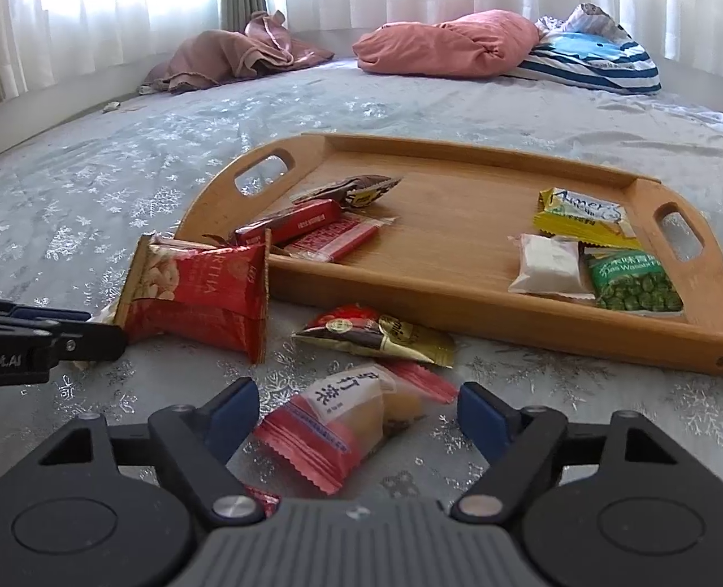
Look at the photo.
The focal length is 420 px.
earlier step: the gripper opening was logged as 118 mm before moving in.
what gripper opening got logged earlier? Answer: 118 mm
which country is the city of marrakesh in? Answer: marrakesh is in morocco.
Can you measure the blue-and-white striped cushion seen at (596,62) to the crumpled mauve cloth seen at (234,57)? Answer: 111.7 centimetres
Which has the larger distance to the camera, the spot at pixel (77,190) or the crumpled mauve cloth seen at (234,57)? Answer: The crumpled mauve cloth seen at (234,57)
how far away is the pink bundled pillow seen at (450,46) from the camera in this shot Answer: 95.6 centimetres
distance camera the blue-and-white striped cushion seen at (596,62) Answer: 97.6 centimetres
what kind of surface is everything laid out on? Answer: it's all on a grey-blue cloth with a white snowflake pattern, which looks like a bedsheet.
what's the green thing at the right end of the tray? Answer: it's a small green snack packet with what look like green peas or beans on it.
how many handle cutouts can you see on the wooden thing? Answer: two
